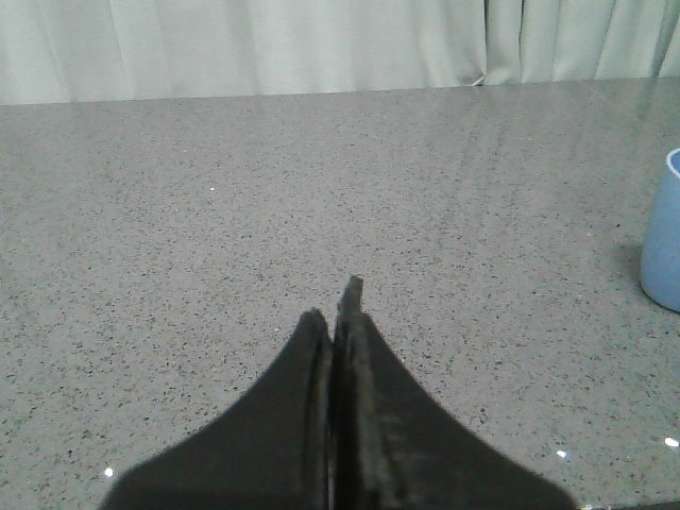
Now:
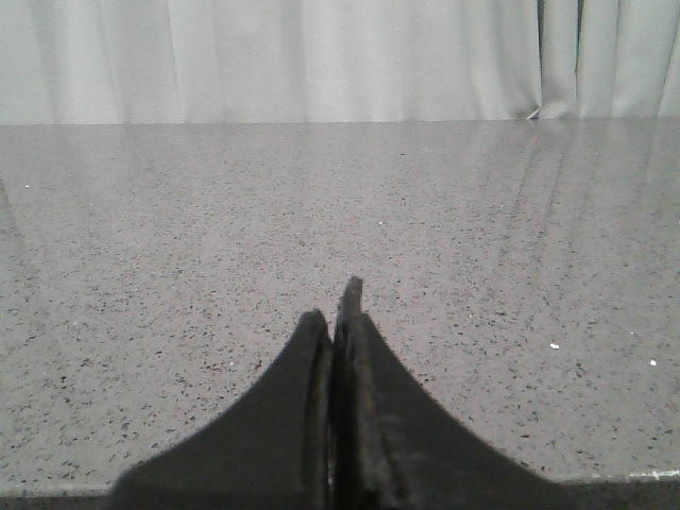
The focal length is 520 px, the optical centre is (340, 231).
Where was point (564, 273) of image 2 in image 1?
[486, 303]
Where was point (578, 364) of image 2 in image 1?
[487, 408]
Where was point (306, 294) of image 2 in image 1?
[269, 341]
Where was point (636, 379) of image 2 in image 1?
[529, 421]
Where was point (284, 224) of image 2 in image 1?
[245, 250]
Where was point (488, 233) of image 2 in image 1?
[426, 254]
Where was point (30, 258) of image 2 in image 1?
[13, 307]
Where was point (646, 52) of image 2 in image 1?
[586, 18]
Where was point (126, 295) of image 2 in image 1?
[111, 351]
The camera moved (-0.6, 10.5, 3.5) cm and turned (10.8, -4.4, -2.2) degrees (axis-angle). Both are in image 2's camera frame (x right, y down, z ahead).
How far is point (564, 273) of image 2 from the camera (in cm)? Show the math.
Match in image 1: (486, 303)
Lens distortion: small
With the camera's turn undone = (486, 303) rotated by (-10.8, 4.4, 2.2) degrees = (533, 417)
Shift in y = 417 - 273 = 144 px
Pixels from centre = 417 - 231 = 186 px
Depth = (focal length × move down - pixels from centre × move ahead) / shift = (520 × 10.5 - 186 × 3.5) / 144 = (5460 - 651) / 144 = 4809 / 144 = 33.4 cm
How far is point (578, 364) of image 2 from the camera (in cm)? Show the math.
Match in image 1: (487, 408)
Lens distortion: small
With the camera's turn undone = (487, 408) rotated by (-10.8, 4.4, 2.2) degrees = (537, 540)
Shift in y = 540 - 364 = 176 px
Pixels from centre = 540 - 231 = 309 px
Depth = (focal length × move down - pixels from centre × move ahead) / shift = (520 × 10.5 - 309 × 3.5) / 176 = (5460 - 1081.5) / 176 = 4378.5 / 176 = 24.9 cm
